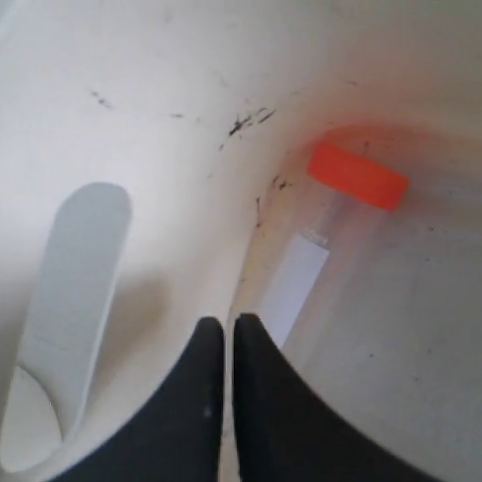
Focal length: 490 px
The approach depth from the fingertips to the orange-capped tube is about 2.6 in.
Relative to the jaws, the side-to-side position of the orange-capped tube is 1.8 in to the right.
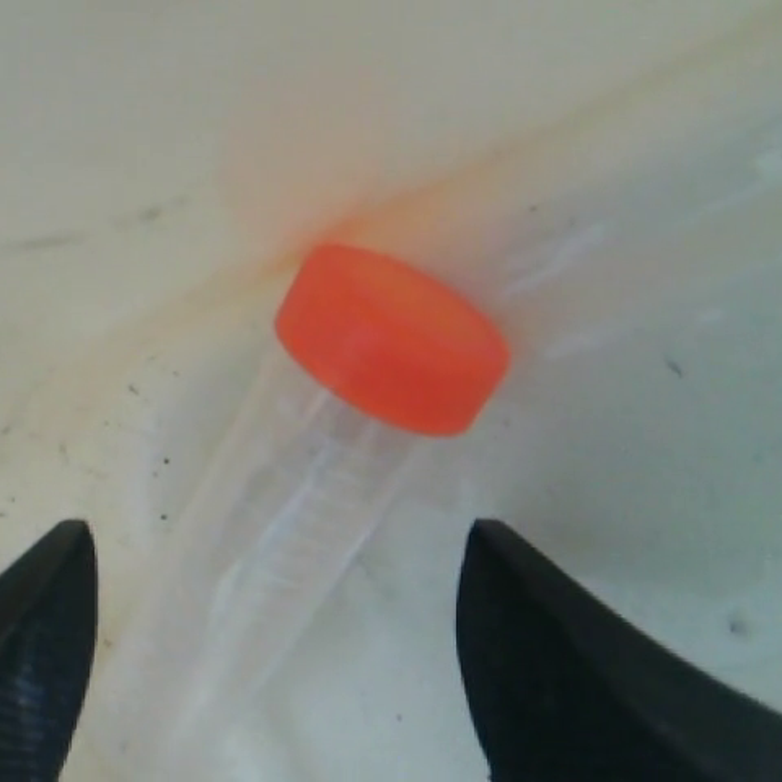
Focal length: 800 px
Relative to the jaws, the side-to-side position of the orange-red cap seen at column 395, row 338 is 0.7 in to the right.
